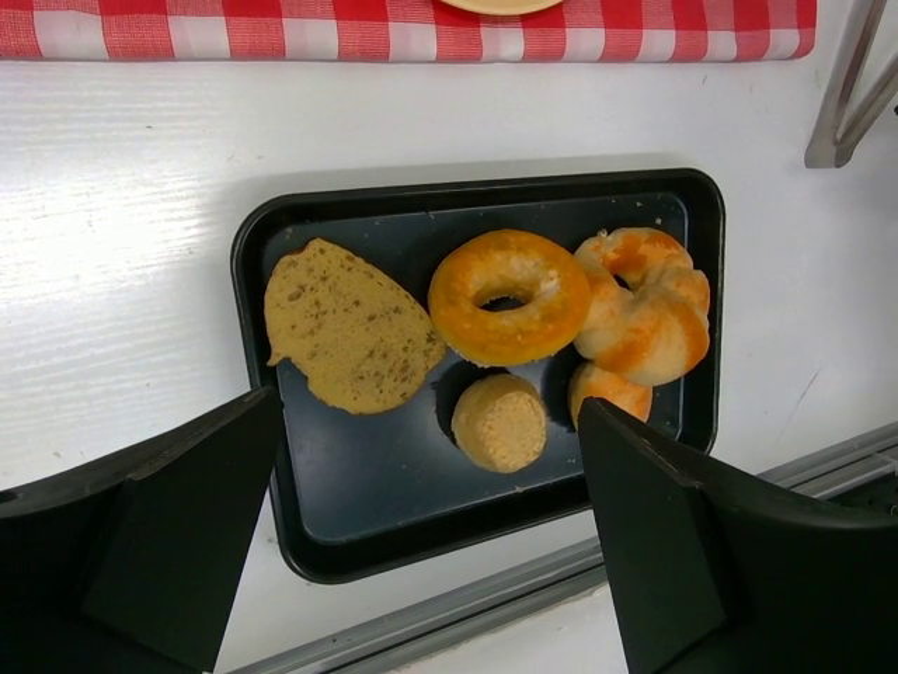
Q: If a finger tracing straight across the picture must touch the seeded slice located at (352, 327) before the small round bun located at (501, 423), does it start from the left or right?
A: left
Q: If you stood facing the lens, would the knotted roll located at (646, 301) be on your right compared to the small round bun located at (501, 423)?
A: no
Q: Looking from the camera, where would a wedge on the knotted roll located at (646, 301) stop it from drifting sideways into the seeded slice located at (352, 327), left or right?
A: left
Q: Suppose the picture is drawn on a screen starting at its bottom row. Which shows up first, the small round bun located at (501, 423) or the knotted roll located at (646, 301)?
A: the small round bun
